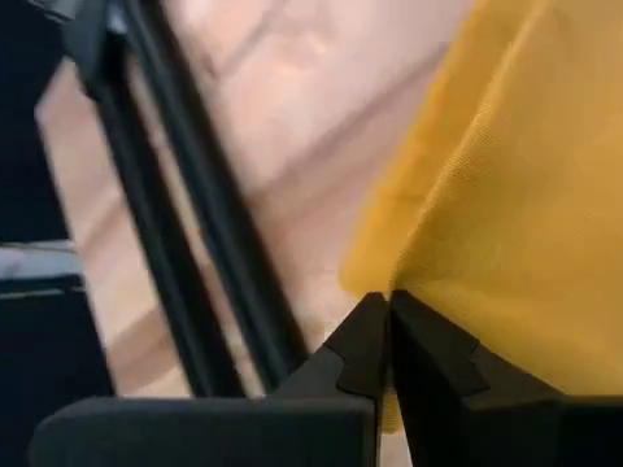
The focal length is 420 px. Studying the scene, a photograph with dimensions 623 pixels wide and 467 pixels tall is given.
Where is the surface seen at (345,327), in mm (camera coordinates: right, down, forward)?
(7, 18, 81)

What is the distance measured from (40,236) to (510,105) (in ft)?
3.78

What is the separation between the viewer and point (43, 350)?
895 mm

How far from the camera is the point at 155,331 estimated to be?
0.29 meters

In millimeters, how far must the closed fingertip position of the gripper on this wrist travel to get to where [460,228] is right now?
43

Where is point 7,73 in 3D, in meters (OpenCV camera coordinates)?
(-0.783, -0.414, 1.156)

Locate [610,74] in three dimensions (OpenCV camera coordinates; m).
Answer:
(0.095, -0.051, 0.125)

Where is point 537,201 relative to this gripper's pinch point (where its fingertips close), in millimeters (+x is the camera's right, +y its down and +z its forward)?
(55, -31, 25)

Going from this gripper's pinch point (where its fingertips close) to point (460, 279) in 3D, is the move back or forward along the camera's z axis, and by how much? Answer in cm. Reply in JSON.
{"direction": "forward", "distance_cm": 2.2}

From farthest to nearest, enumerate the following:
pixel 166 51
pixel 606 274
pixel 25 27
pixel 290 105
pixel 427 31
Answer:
pixel 25 27
pixel 166 51
pixel 290 105
pixel 427 31
pixel 606 274

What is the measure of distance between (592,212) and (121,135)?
27.4 cm

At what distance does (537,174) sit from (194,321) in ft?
0.64

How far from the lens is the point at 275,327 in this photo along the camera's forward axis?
0.21 m

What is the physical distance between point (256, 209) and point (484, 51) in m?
0.14

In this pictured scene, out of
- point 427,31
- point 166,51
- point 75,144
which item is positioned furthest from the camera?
point 75,144

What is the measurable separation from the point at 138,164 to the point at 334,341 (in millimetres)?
244

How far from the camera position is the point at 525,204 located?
0.437 feet

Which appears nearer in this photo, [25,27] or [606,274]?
[606,274]

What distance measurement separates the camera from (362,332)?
7.8 cm

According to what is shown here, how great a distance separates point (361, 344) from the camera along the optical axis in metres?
0.07

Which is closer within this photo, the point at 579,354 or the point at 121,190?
the point at 579,354

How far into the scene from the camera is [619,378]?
124mm

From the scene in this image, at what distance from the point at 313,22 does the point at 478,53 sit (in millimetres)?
98

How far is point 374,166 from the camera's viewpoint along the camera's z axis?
188 mm

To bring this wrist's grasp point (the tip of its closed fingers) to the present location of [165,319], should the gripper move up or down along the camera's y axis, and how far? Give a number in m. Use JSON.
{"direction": "down", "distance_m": 0.031}

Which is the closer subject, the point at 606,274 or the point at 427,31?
the point at 606,274

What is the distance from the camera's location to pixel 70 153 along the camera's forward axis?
14.18 inches
